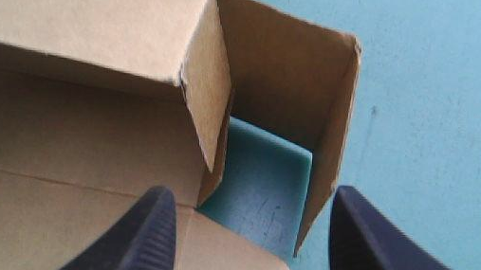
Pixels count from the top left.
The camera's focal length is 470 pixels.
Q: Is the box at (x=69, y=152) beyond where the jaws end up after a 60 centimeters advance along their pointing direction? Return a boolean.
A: false
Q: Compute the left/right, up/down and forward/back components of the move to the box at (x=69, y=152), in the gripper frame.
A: 172 millimeters left, then 139 millimeters down, then 304 millimeters forward
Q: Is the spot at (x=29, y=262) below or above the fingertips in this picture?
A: below
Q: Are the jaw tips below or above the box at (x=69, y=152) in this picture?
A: below
